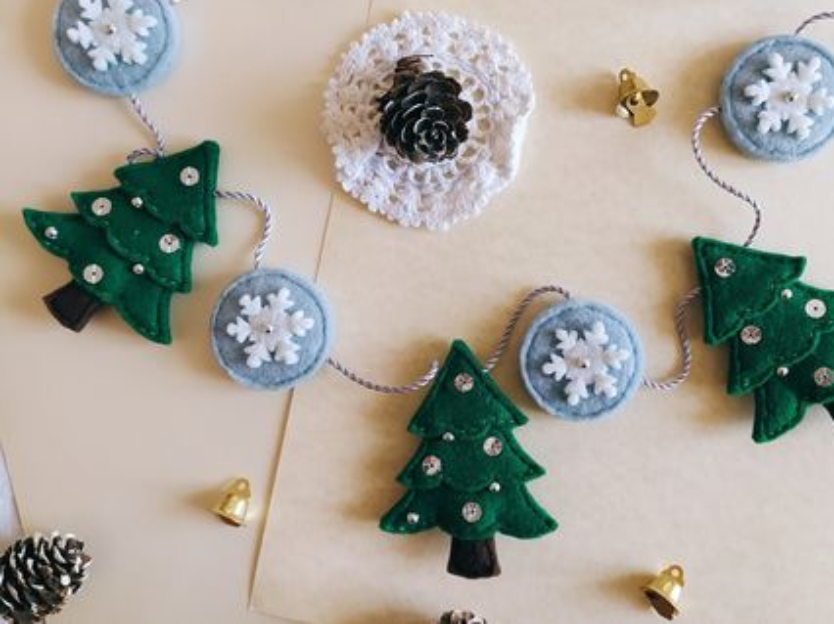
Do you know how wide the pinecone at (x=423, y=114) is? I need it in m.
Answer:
About 0.033 m.
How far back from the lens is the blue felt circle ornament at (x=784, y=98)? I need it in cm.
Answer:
55.3 cm.
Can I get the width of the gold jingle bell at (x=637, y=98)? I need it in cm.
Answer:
Around 1.8 cm, I'd say.
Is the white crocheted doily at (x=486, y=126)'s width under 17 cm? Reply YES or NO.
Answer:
YES.
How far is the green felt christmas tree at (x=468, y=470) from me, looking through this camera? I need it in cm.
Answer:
55.5 cm or so.
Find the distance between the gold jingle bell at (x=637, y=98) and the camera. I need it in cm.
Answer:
Roughly 55.9 cm from the viewpoint.
